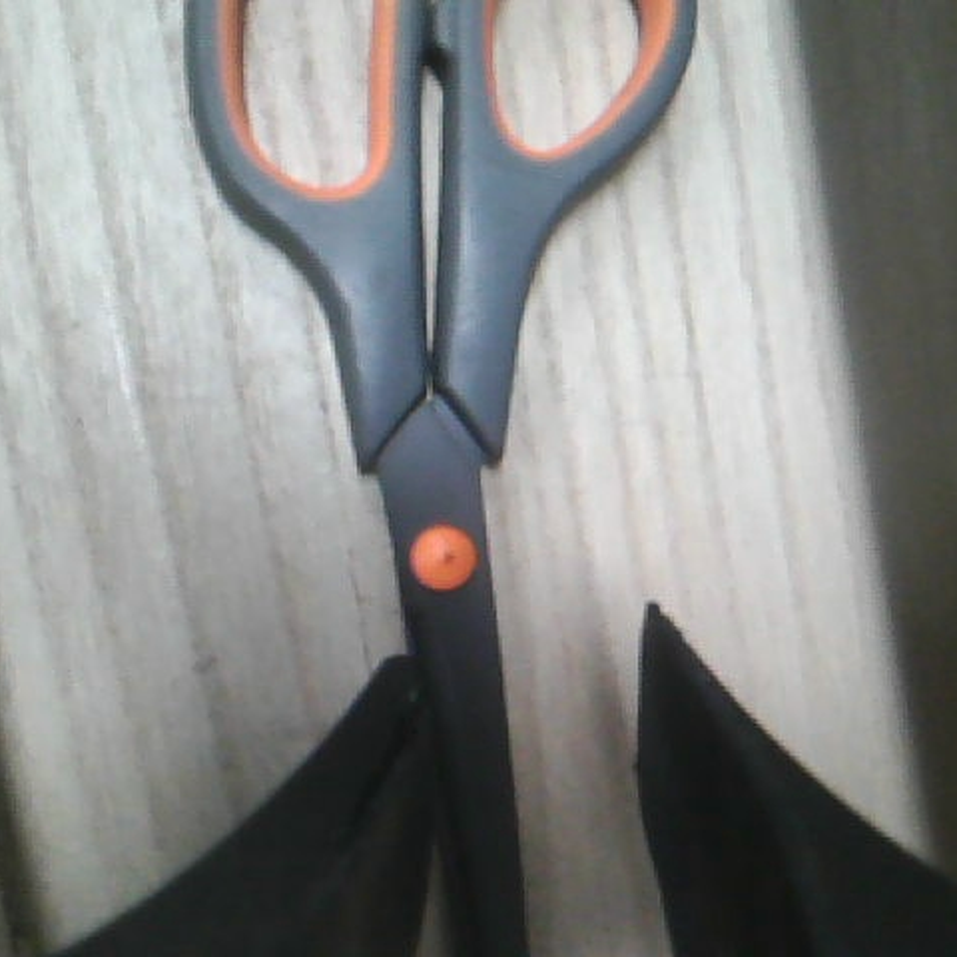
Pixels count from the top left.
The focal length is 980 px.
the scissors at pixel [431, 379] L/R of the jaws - Left
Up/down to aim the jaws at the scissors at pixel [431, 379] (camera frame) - Up
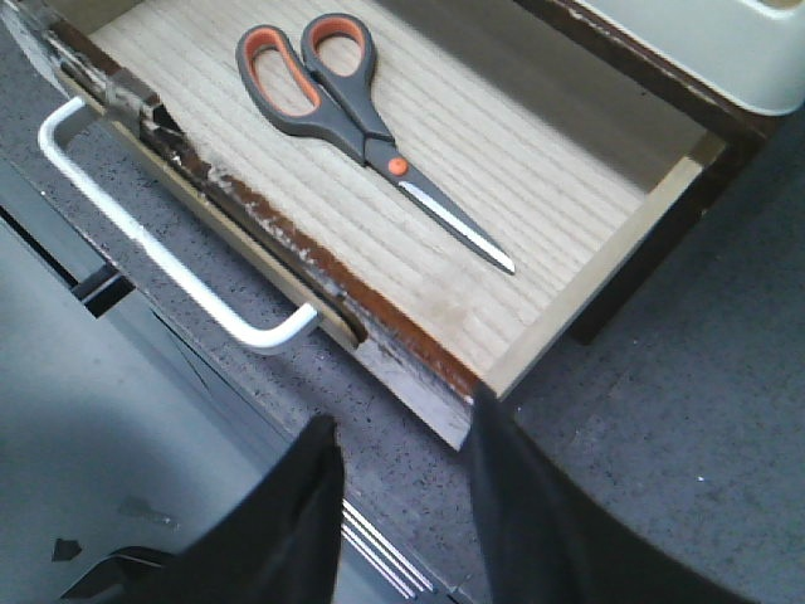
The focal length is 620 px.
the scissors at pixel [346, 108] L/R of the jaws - Left
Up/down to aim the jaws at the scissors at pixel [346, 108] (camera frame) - Up
